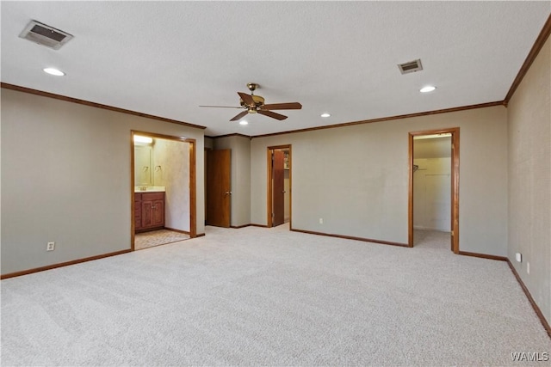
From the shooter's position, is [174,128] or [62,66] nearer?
[62,66]

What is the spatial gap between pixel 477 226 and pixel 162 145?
6644 millimetres

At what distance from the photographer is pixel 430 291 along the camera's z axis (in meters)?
2.86

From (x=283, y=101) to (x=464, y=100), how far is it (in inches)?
105

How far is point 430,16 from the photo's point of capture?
1.91 meters

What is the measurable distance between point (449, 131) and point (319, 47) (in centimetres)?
323

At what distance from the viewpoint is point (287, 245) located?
4969 mm

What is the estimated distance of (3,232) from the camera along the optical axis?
3.27m

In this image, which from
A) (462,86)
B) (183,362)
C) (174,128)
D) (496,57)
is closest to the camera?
(183,362)

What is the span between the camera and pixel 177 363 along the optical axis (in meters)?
1.75

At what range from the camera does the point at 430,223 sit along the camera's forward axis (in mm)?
6586

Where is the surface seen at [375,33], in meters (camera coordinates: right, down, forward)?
(0.79, -1.19, 2.11)

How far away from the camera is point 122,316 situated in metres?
2.34

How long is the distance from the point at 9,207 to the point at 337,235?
5.21 metres

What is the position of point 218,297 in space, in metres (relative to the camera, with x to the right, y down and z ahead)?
(-0.59, 1.17, 2.73)

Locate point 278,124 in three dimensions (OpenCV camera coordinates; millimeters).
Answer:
(62, -1226, 5508)

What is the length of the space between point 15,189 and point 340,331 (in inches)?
163

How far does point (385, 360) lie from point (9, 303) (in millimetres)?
3397

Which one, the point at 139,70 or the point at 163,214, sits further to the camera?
the point at 163,214

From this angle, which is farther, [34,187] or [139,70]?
[34,187]

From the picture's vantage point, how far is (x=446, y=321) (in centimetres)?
225

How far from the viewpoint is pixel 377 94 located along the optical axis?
3.61m

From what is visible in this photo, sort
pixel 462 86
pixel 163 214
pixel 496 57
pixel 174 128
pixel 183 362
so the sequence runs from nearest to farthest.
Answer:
pixel 183 362 < pixel 496 57 < pixel 462 86 < pixel 174 128 < pixel 163 214
